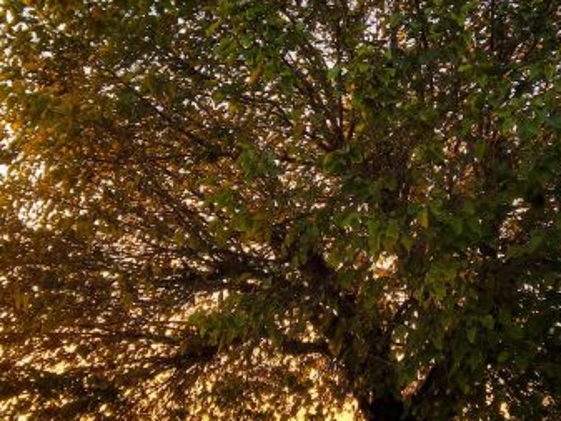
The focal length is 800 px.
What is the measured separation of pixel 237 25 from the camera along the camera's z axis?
8.17m

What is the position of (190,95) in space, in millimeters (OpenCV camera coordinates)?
(-1019, -1315, 9457)

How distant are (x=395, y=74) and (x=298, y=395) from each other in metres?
6.37

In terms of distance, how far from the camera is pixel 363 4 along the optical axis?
32.1 ft

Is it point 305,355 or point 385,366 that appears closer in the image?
point 385,366

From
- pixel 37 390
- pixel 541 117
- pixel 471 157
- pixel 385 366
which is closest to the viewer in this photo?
pixel 541 117

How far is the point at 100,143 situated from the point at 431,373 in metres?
4.85

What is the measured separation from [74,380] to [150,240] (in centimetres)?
236

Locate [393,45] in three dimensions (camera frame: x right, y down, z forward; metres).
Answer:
(1.23, -1.77, 8.67)

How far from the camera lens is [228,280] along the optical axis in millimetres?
9991

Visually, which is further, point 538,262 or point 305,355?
point 305,355

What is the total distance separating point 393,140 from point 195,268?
364cm

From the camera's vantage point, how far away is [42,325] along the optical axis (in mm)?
10084

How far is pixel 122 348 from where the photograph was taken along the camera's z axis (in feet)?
36.9

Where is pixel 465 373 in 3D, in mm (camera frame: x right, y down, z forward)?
(1836, 1620, 7713)

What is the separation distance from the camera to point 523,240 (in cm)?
766

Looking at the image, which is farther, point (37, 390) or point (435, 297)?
point (37, 390)

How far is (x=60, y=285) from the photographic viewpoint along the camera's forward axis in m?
10.1

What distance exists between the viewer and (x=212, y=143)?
9732 mm

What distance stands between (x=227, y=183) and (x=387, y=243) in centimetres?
216

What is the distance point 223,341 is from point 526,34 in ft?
15.5

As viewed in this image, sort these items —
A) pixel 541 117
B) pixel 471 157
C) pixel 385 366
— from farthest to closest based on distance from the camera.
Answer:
pixel 385 366, pixel 471 157, pixel 541 117

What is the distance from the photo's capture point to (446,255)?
677 centimetres
